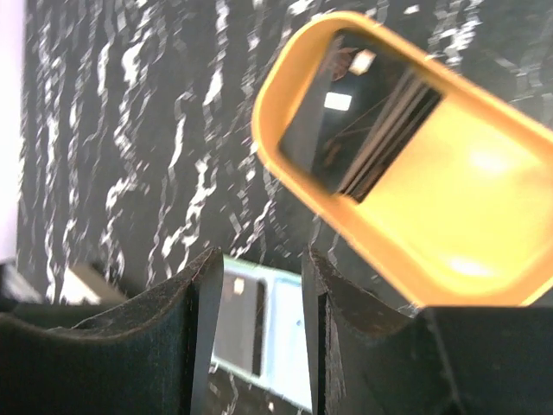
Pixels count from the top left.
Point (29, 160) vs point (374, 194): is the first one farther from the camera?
yes
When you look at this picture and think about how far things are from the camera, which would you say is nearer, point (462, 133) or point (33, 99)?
point (462, 133)
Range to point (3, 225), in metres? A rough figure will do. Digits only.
0.62
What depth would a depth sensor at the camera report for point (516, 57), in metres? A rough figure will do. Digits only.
0.20
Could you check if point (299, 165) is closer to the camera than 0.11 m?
no
